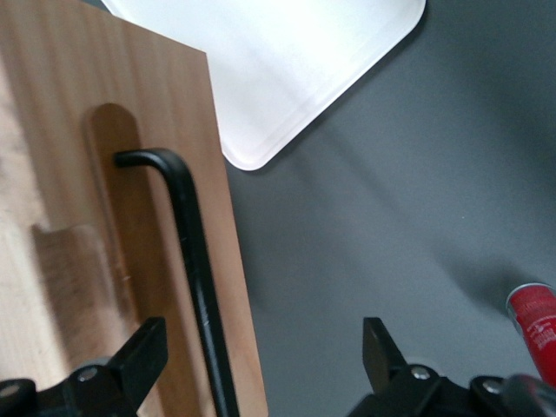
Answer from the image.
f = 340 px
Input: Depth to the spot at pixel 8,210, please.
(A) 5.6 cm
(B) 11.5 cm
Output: B
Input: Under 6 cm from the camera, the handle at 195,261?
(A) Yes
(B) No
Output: B
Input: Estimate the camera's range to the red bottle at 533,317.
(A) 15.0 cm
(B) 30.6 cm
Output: B
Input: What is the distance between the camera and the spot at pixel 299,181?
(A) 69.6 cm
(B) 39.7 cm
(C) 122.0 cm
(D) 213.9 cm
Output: B
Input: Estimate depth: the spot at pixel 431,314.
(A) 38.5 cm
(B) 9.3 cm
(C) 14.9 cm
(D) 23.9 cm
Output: A
